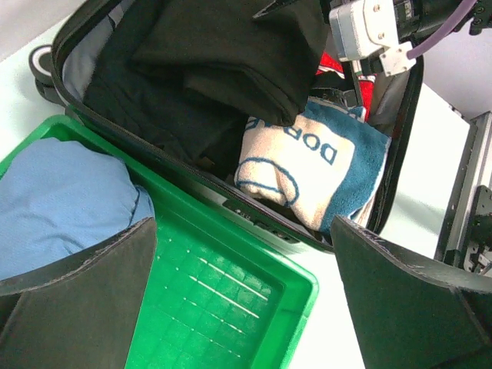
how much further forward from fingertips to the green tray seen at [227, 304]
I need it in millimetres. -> about 46 mm
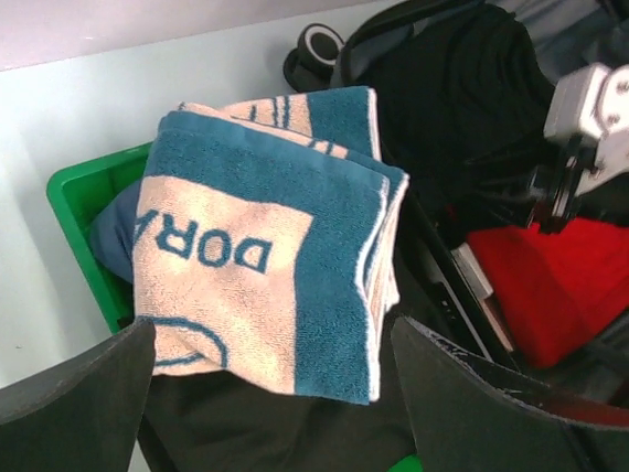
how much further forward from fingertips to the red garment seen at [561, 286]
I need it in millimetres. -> about 182 mm
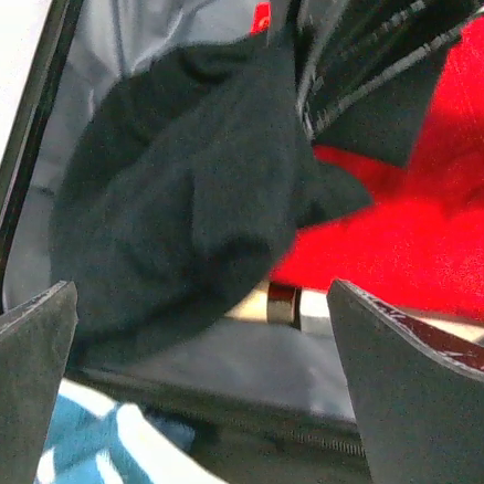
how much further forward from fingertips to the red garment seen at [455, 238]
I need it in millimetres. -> about 84 mm
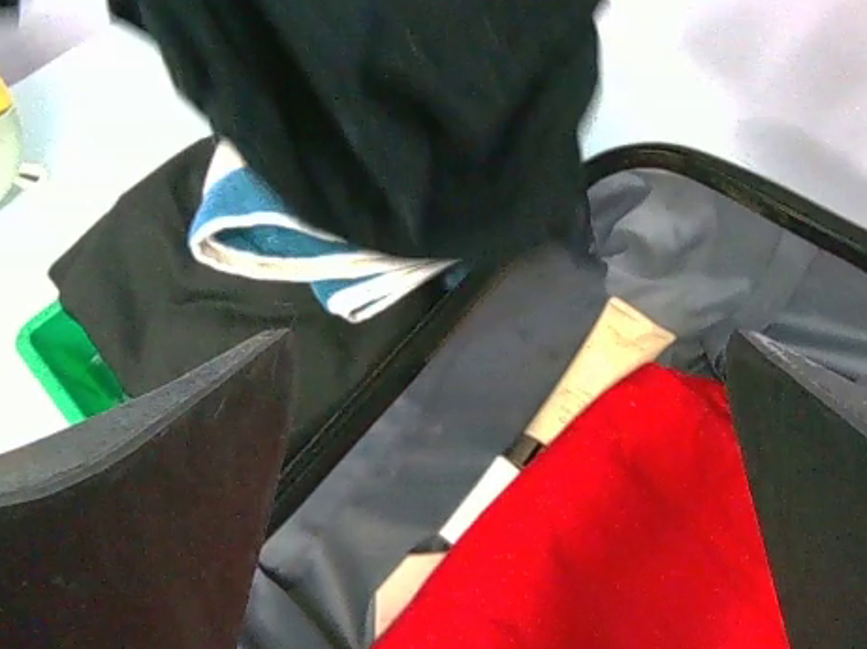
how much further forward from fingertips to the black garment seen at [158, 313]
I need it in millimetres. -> about 197 mm
